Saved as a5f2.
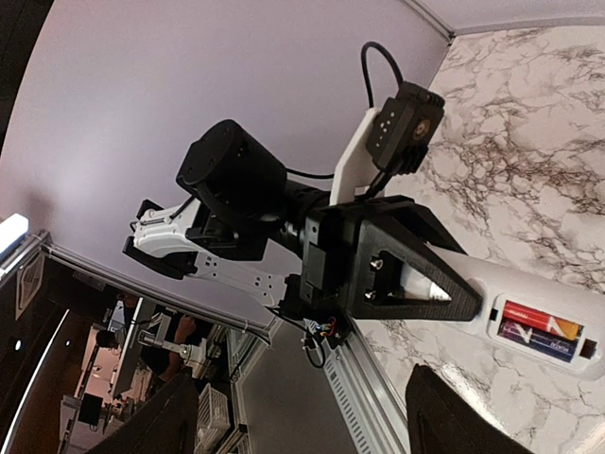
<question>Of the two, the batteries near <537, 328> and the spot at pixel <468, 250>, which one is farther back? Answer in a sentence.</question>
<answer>My answer is the spot at pixel <468, 250>.</answer>
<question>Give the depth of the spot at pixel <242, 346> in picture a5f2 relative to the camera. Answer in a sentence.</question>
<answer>The spot at pixel <242, 346> in picture a5f2 sits about 111.6 cm away.</answer>
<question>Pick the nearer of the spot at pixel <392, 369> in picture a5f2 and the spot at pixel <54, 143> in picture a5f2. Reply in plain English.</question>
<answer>The spot at pixel <392, 369> in picture a5f2, by the look of it.</answer>
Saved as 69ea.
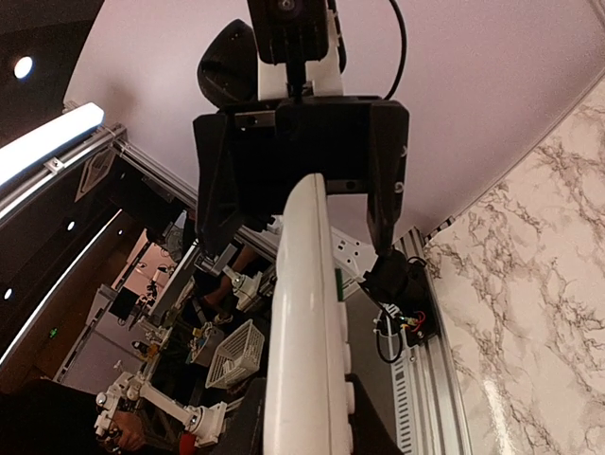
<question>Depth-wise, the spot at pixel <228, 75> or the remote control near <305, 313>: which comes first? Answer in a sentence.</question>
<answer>That would be the remote control near <305, 313>.</answer>
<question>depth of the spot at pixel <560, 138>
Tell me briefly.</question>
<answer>Roughly 48.5 cm from the viewpoint.</answer>
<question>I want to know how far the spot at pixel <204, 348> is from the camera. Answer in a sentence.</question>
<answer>Its depth is about 223.0 cm.</answer>
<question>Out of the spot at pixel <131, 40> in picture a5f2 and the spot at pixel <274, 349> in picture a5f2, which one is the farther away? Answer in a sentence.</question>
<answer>The spot at pixel <274, 349> in picture a5f2 is the more distant one.</answer>
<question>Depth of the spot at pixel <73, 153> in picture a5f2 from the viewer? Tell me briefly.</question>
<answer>67.0 cm from the camera.</answer>
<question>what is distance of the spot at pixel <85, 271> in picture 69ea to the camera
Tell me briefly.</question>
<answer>Somewhere near 394.6 cm.</answer>
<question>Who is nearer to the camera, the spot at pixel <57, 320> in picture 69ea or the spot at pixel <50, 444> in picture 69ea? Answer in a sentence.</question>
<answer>The spot at pixel <50, 444> in picture 69ea is nearer.</answer>
